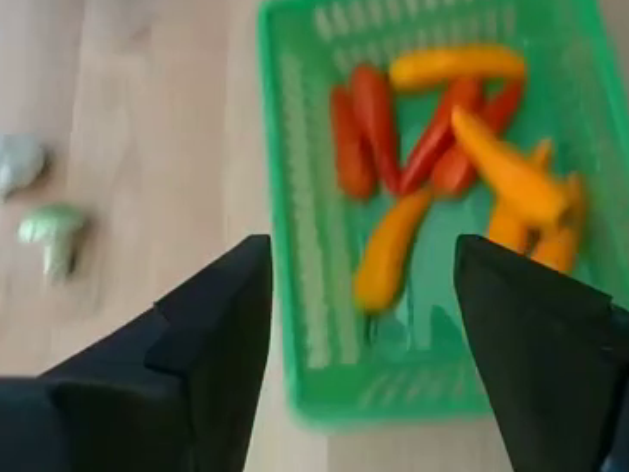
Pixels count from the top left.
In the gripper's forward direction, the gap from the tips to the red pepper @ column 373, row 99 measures five inches.
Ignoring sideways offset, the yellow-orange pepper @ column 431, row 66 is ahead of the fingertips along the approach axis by five inches.
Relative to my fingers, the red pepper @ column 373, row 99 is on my right.
